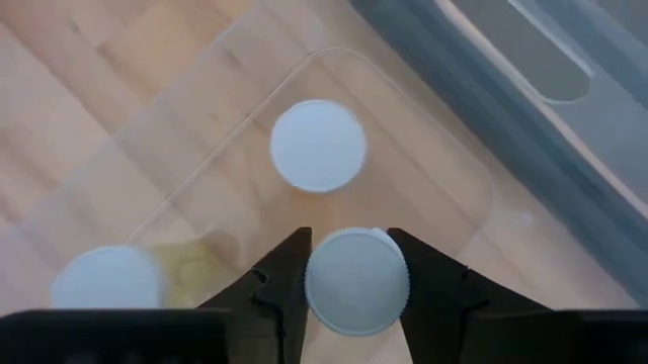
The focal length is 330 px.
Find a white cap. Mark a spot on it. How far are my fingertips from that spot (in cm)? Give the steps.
Where the fingertips would meet: pixel (354, 238), depth: about 10.9 cm
White cap: pixel (318, 143), depth: about 8.2 cm
Ahead = object depth - fingertip depth = 8.2 - 10.9 = -2.7 cm
Right of the fingertips: about -1.2 cm
Down from the fingertips: about -2.8 cm
Total distance = sqrt(ahead^2 + right^2 + down^2) = sqrt((-2.7)^2 + (-1.2)^2 + (-2.8)^2) = 4.1 cm
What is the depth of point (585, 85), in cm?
16.2
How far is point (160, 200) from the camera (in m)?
0.142
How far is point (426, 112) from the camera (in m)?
0.154
